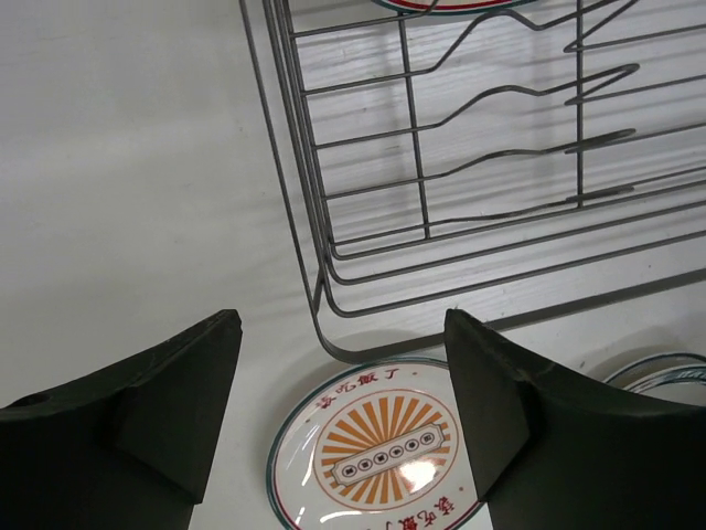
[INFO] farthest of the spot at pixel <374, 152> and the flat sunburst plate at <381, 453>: The flat sunburst plate at <381, 453>
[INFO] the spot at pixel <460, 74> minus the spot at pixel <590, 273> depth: -0.067 m
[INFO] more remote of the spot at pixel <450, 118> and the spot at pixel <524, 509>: The spot at pixel <450, 118>
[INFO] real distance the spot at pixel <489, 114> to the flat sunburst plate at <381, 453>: 0.274 m
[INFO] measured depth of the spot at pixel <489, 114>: 0.287 m
